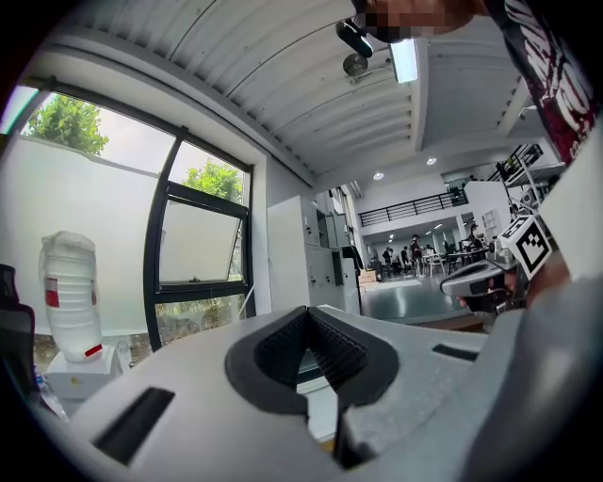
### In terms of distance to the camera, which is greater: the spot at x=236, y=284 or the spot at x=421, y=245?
the spot at x=421, y=245

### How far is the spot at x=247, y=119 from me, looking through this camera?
1.23 m

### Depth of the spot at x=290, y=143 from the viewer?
1.80 m

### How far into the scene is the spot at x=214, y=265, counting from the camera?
1.35 m

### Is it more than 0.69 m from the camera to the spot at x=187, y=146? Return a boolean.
true

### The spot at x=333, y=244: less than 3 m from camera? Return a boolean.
true

